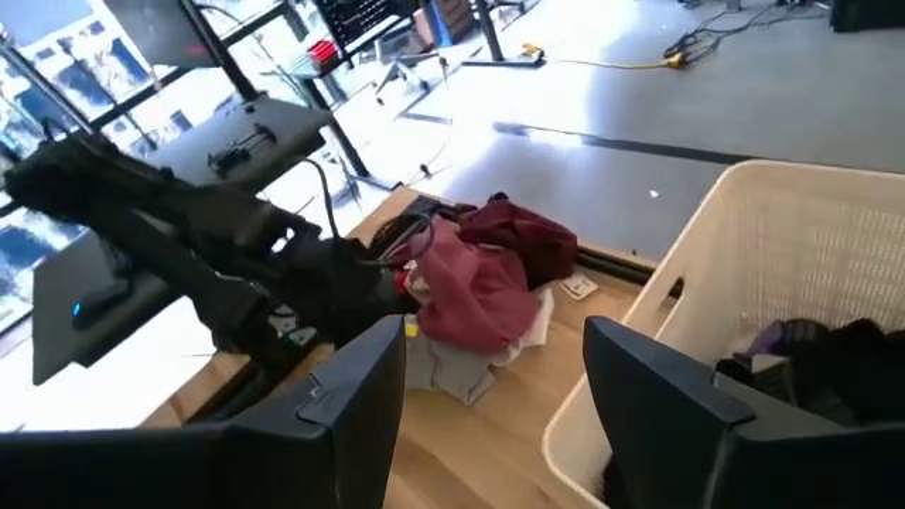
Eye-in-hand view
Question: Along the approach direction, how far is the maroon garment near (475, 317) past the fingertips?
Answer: Roughly 38.5cm.

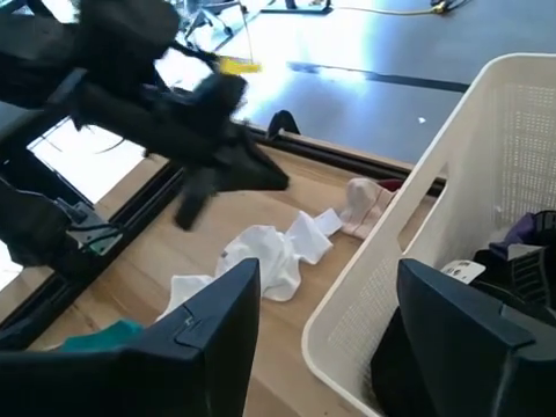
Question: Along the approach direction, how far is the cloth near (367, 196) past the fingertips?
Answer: Roughly 40.6cm.

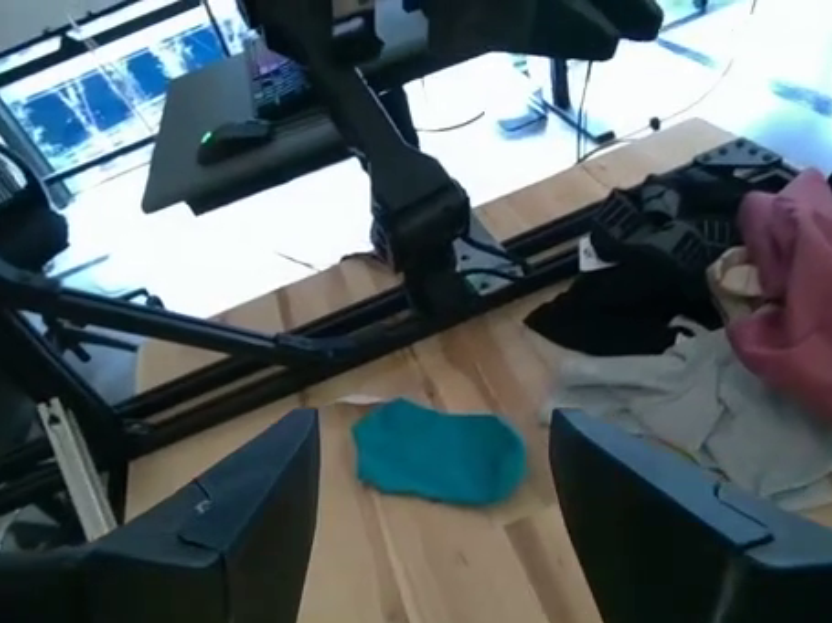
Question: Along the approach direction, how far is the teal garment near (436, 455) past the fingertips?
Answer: Roughly 33.1cm.

